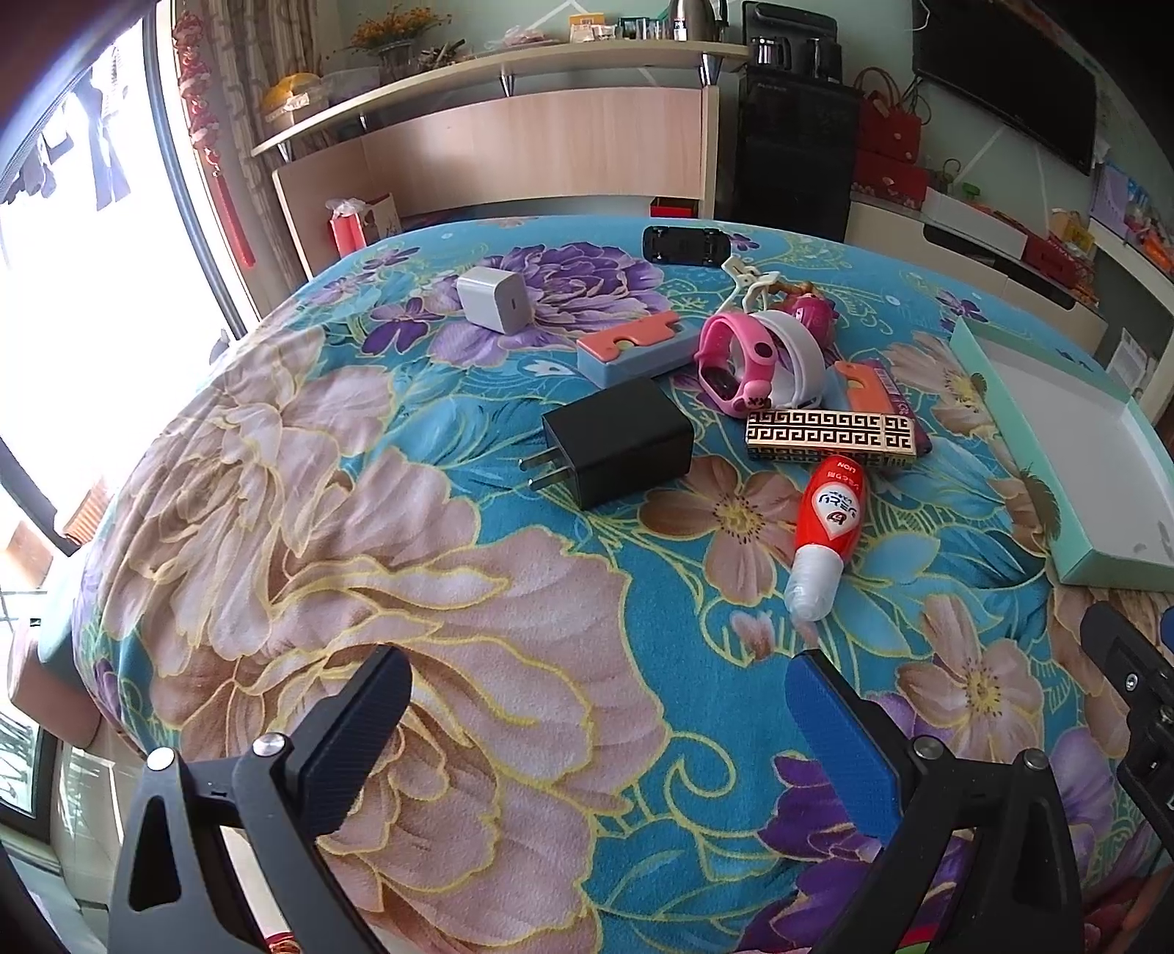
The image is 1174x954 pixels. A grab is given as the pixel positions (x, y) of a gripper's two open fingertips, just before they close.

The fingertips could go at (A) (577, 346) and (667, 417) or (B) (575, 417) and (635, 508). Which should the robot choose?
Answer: B

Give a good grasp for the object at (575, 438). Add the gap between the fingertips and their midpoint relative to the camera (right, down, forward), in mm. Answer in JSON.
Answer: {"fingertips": [[526, 456], [711, 453]], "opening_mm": 81, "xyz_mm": [10, -27, 192]}

